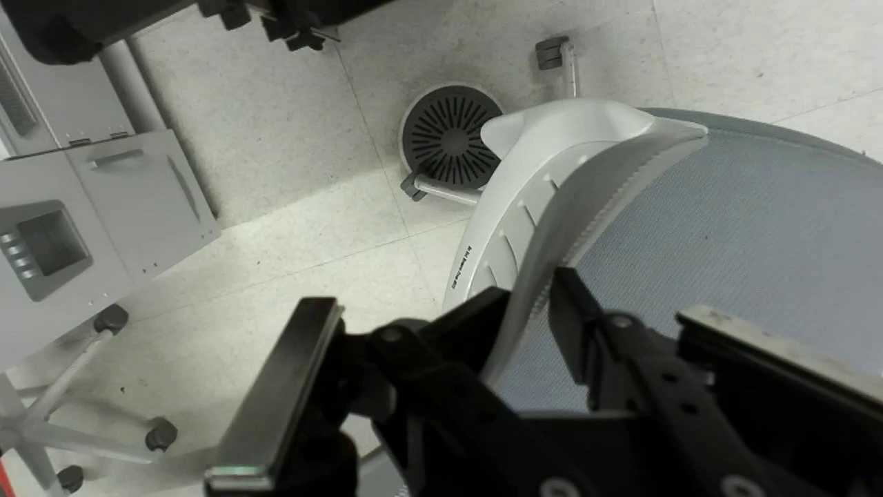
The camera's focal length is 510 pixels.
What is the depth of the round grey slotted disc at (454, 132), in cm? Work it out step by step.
Real size: about 20.5 cm
Opposite edges: (439, 180), (470, 87)
Size in pixels = sqrt((470 - 439)^2 + (180 - 87)^2) = 98 px
Depth = focal length * real size / size in pixels = 510 * 20.5 / 98 = 106.7 cm
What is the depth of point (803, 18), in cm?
94.2
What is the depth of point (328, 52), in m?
1.064
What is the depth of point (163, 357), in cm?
136.5
